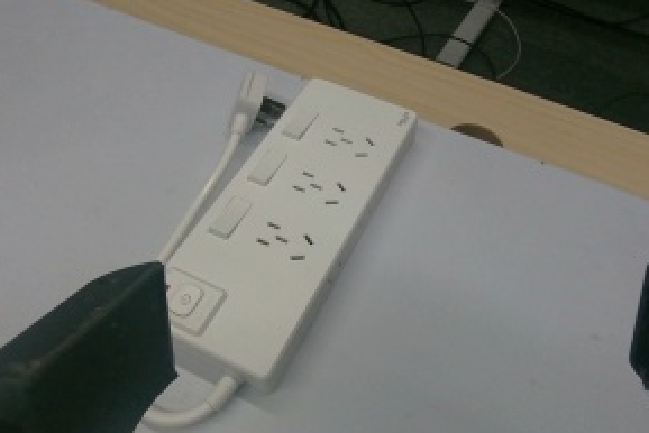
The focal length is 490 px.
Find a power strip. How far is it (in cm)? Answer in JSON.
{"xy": [254, 265], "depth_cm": 27.8}
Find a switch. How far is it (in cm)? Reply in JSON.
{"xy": [223, 225], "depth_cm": 29.0}
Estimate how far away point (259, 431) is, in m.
0.25
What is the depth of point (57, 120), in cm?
36.4
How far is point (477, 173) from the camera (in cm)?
35.1
